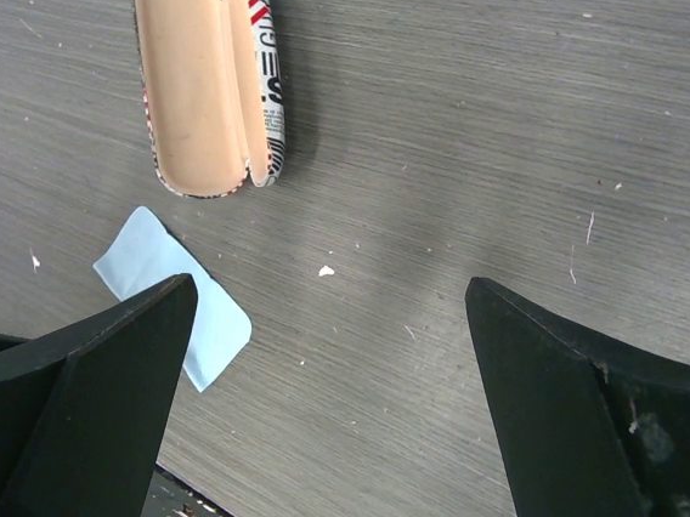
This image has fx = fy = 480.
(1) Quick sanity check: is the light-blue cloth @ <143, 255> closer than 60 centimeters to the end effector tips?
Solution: Yes.
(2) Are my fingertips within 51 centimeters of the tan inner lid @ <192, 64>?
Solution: Yes.
